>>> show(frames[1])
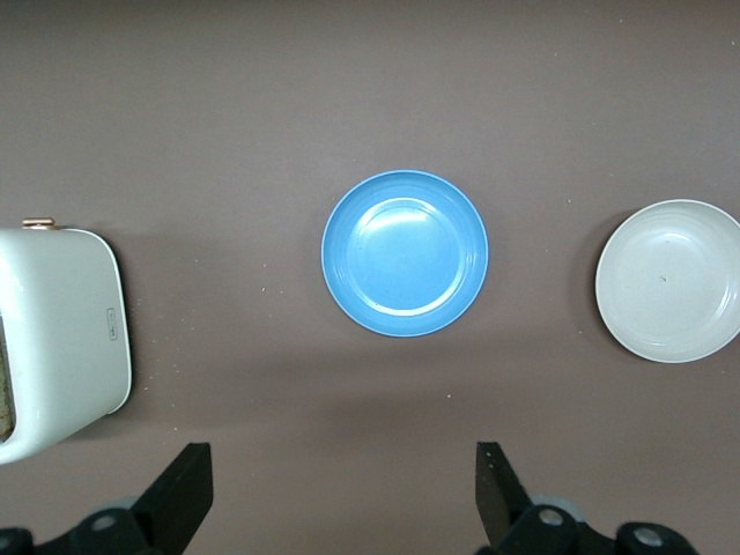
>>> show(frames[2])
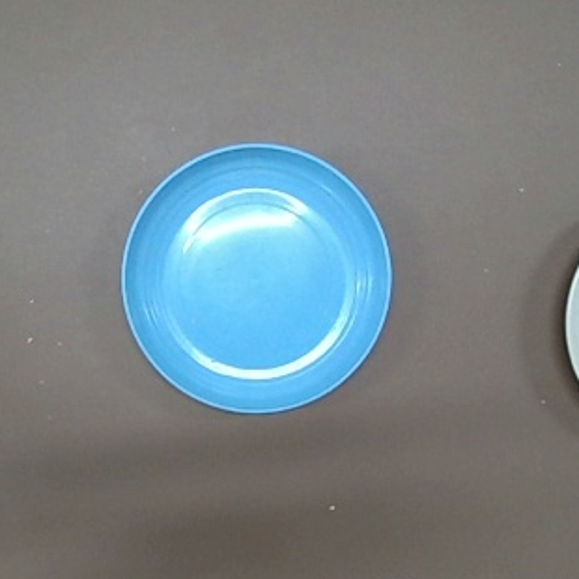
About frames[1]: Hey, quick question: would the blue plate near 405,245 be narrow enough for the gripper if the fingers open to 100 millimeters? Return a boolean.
false
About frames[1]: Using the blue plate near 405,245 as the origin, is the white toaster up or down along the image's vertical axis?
down
